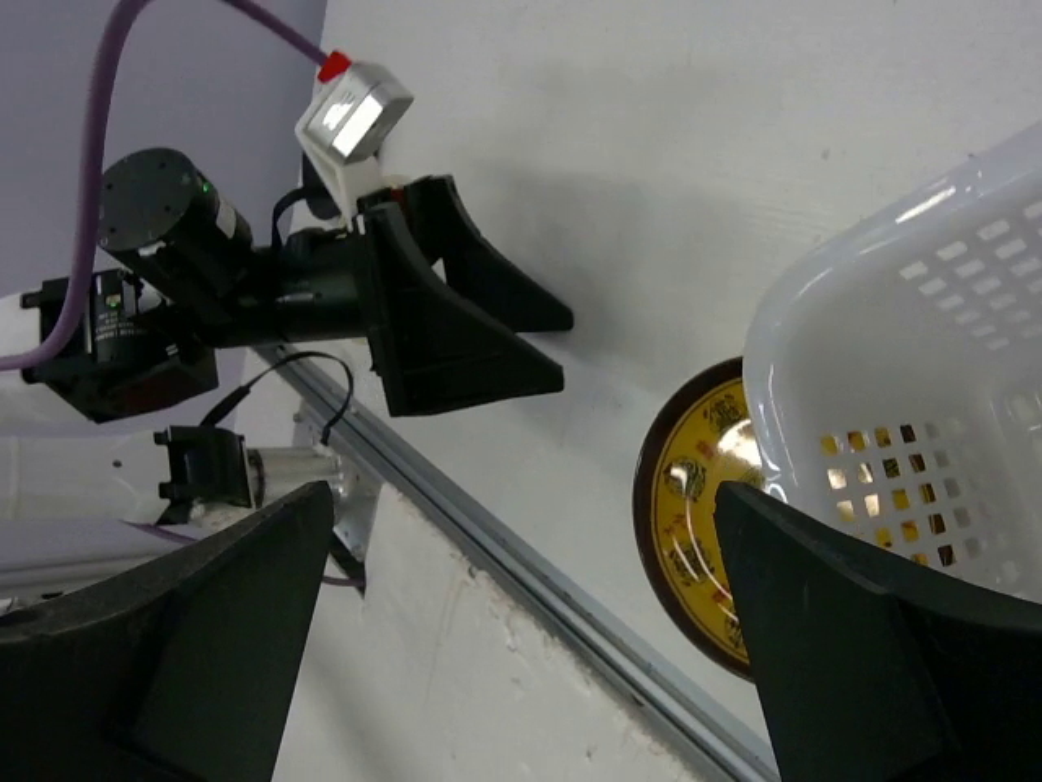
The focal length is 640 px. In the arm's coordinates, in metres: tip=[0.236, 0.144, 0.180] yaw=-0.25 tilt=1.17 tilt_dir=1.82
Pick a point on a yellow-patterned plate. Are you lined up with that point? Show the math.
Yellow-patterned plate: pixel (700, 443)
Going straight down, the gripper lands at: (855, 476)
Error right in the picture ≈ -0.074 m
Error up in the picture ≈ 0.016 m
Picture right, in the arm's axes = (cos(yaw), sin(yaw)) = (cos(-0.25), sin(-0.25)) = (0.969, -0.247)
Picture up, in the arm's axes = (-sin(yaw), cos(yaw)) = (0.247, 0.969)
Move = error right * picture right + error up * picture up = -0.074 * (0.969, -0.247) + 0.016 * (0.247, 0.969) = (-0.068, 0.034) m
Goal = tip + move = (0.236, 0.144) + (-0.068, 0.034) = (0.168, 0.178) m
Distance to move = sqrt((-0.068)^2 + 0.034^2) = 0.076 m
Lined up (within 0.02 m)? 0.076 >= 0.02, so no
